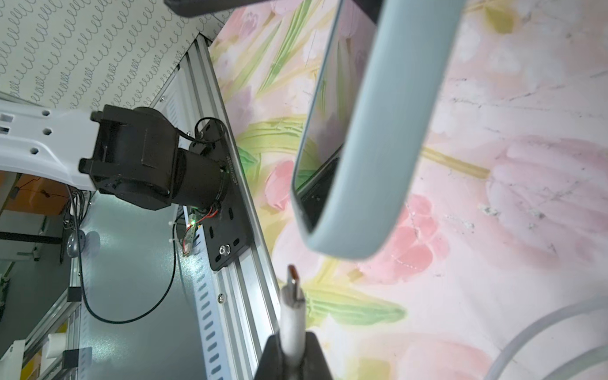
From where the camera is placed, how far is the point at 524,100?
0.202 meters

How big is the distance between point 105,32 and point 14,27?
12.4 cm

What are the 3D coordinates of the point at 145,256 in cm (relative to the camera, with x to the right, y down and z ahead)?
(-26.4, 10.1, 48.1)

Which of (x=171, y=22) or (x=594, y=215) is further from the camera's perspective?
(x=171, y=22)

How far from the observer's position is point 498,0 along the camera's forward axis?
0.225 m

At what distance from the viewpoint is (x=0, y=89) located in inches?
19.23

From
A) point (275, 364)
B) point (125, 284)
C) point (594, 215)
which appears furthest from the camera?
point (125, 284)

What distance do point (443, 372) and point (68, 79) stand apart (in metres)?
0.682

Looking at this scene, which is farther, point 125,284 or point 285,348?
point 125,284

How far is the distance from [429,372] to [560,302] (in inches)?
3.38

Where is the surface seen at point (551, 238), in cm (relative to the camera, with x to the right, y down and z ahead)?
(14.3, 2.6, 18.1)

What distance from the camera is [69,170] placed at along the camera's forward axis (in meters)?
0.257

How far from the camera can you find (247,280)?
1.077ft

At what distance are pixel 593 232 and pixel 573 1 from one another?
0.137 metres

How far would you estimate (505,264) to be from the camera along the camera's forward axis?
7.53 inches

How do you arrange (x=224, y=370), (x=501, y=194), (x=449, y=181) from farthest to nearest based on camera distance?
(x=224, y=370), (x=449, y=181), (x=501, y=194)

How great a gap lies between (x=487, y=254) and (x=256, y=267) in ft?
0.706

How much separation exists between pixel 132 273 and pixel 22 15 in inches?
16.16

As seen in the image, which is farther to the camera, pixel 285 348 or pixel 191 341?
pixel 191 341

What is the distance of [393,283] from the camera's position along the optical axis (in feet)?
0.754

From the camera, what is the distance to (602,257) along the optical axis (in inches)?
6.56

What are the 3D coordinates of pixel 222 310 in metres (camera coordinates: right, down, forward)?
(-0.093, 0.128, 0.338)

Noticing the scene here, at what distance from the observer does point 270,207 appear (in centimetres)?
32.9
